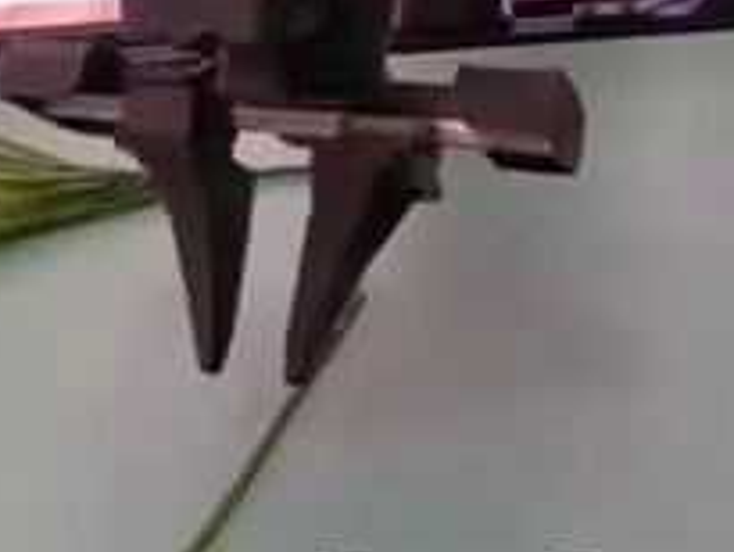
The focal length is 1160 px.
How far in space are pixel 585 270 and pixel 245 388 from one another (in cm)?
14.0

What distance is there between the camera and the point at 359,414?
1.266 ft

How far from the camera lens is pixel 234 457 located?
37.3cm

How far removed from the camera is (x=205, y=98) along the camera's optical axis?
0.348 meters

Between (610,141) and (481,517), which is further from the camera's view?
(610,141)

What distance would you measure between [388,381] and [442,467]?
0.050 metres

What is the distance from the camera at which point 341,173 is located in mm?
339

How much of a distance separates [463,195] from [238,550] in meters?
0.224

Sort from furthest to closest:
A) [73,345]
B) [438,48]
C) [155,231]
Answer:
[438,48] > [155,231] > [73,345]

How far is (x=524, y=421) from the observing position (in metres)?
0.375

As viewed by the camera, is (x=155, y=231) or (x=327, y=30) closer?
(x=327, y=30)

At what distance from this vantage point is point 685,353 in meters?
0.400

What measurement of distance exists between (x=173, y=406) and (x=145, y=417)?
11 mm

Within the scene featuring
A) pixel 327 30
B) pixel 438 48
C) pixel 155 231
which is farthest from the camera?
pixel 438 48

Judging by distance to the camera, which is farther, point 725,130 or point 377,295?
point 725,130

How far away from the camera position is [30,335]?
17.60 inches

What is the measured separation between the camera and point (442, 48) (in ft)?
2.073

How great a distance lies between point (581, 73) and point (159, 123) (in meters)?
0.319

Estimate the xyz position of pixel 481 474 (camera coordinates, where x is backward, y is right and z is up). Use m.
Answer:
(-0.354, 0.035, -0.062)

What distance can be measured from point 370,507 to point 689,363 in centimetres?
12.4

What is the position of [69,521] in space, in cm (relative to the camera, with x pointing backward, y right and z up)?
(-35.2, -9.2, -7.6)

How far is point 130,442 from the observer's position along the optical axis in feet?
1.258

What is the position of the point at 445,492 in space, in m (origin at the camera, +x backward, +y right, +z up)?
(-0.349, 0.024, -0.066)
